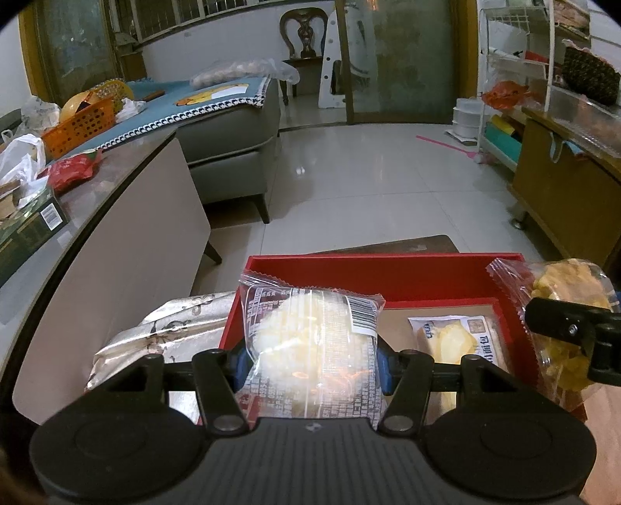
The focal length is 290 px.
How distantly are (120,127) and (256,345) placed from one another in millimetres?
900

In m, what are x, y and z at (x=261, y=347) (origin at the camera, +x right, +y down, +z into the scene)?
(-0.021, 0.031, 0.113)

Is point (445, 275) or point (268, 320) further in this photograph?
point (445, 275)

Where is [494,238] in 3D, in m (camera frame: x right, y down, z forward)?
(0.546, -0.095, 0.742)

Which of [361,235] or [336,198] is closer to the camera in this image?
[361,235]

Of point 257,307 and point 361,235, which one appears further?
point 361,235

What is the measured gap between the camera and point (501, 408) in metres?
0.06

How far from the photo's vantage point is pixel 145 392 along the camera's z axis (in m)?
0.06

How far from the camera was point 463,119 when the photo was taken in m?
1.19

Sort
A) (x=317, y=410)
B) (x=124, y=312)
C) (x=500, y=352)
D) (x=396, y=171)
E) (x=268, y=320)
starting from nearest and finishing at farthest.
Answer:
(x=317, y=410) < (x=268, y=320) < (x=500, y=352) < (x=124, y=312) < (x=396, y=171)

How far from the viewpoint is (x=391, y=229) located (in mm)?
818

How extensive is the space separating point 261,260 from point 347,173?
35.78 inches

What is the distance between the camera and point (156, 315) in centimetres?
30.8

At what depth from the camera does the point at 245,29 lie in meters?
1.92

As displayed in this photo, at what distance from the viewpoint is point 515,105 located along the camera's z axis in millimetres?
674

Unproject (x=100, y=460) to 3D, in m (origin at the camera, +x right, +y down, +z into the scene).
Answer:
(-0.043, 0.039, 0.037)

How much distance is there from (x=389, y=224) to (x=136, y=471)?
86.1cm

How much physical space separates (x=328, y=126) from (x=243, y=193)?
1026 mm

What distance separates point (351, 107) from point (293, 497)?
1.76 meters

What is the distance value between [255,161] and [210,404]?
2.375ft

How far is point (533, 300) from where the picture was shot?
11.0cm

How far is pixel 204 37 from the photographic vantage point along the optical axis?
1.94m

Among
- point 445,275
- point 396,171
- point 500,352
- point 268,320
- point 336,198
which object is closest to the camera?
point 268,320
